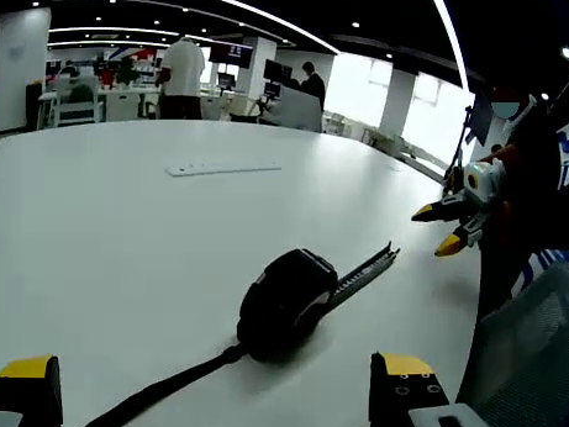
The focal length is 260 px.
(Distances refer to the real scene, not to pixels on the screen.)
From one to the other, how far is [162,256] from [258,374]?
0.170 metres

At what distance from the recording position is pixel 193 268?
0.269 meters

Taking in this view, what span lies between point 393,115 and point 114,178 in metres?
6.013

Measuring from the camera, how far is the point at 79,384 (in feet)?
0.376

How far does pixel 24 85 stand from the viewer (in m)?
2.604

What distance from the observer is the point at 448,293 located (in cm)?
38.2

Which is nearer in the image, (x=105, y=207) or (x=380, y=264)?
(x=105, y=207)

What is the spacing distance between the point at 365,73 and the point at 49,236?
664.3cm

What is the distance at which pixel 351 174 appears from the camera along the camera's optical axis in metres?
0.871

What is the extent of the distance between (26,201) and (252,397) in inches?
16.64

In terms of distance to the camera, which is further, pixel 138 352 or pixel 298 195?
pixel 298 195

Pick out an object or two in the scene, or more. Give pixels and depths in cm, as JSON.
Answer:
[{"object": "case", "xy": [288, 300], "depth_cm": 18.1}]

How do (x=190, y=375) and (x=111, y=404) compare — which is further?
(x=190, y=375)

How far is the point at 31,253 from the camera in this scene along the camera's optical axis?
192mm

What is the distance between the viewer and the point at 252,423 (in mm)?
143

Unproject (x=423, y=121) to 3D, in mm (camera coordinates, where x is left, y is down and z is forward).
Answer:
(-3079, -1960, 4839)

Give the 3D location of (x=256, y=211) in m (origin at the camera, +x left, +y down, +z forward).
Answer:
(0.047, -0.003, 0.431)

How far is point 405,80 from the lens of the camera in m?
4.907
